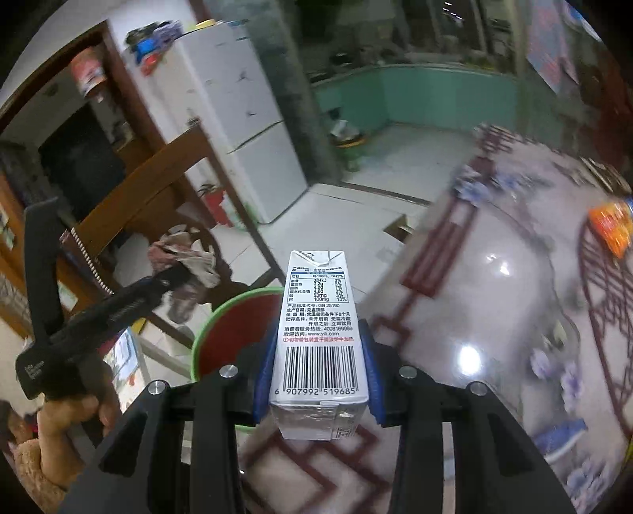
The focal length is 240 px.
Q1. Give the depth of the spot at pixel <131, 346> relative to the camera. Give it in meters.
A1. 0.72

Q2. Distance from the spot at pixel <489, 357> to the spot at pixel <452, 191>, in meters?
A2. 0.26

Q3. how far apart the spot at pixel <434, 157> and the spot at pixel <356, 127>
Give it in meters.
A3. 0.71

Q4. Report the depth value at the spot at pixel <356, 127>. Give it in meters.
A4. 1.75

